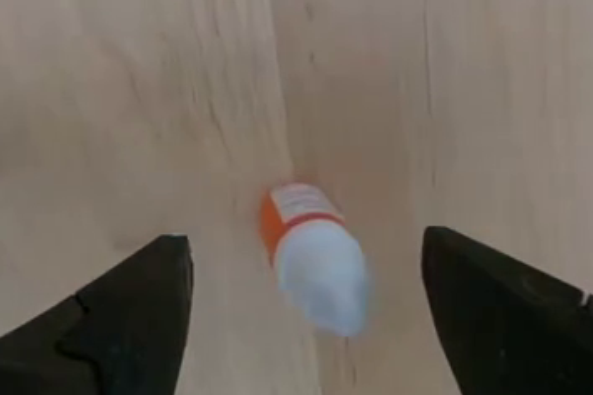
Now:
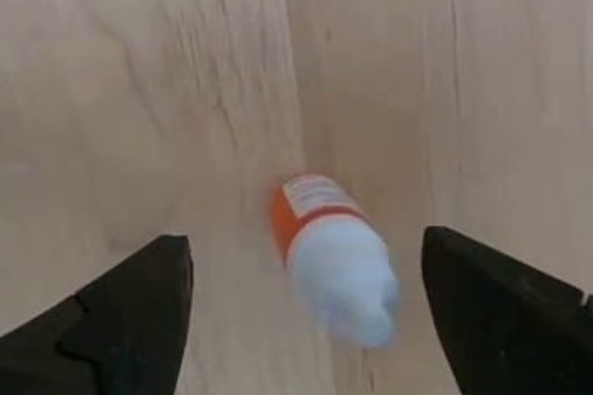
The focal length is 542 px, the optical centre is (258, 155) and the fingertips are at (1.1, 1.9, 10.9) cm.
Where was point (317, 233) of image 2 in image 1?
[300, 237]
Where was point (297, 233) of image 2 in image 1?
[282, 237]
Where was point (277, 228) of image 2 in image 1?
[265, 232]
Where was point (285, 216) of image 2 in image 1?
[272, 221]
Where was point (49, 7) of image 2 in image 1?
[59, 30]
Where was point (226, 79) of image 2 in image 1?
[220, 95]
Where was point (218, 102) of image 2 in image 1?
[212, 116]
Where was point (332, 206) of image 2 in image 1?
[314, 212]
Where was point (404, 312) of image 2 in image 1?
[376, 307]
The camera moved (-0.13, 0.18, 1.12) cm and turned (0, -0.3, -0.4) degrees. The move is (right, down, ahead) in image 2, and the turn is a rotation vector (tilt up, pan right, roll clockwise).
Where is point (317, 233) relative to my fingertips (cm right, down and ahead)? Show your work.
Same point in image 1: (300, 237)
Lens distortion: small
Without the rotation = (300, 237) rotated by (0, 0.3, 0.4) degrees = (302, 237)
Shift in x = 302 − 317 = -15 px
Pixels from centre = 302 − 258 = 44 px
Depth = (focal length × move right − pixels from centre × move ahead) ÷ shift = (542 × (-0.13) − 44 × 1.12) ÷ (-15) = (-70.46 − 49.28) ÷ (-15) = -119.74 ÷ (-15) = 8.0 cm
Right of the camera = (x − centre x) × depth ÷ focal length = (317 − 258) × 8.0 ÷ 542 = 0.9 cm
Down from the camera = (y − centre y) × depth ÷ focal length = (233 − 155) × 8.0 ÷ 542 = 1.2 cm
Offset = (right, down, depth) − fingertips = (0.9, 1.2, 8.0) − (1.1, 1.9, 10.9) = (-0.2, -0.7, -2.9) cm
Would the fingertips close on that exact spot? maybe
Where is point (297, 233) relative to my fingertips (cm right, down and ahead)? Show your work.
Same point in image 1: (282, 237)
Lens distortion: small, but there's too little parallax to triangulate reliably
Depth ≈ 9.2 cm
Right of the camera = (x − centre x) × depth ÷ focal length = (297 − 258) × 9.2 ÷ 542 = 0.7 cm
Down from the camera = (y − centre y) × depth ÷ focal length = (233 − 155) × 9.2 ÷ 542 = 1.3 cm
Offset = (right, down, depth) − fingertips = (0.7, 1.3, 9.2) − (1.1, 1.9, 10.9) = (-0.4, -0.6, -1.7) cm
Would the fingertips close on that exact spot? maybe
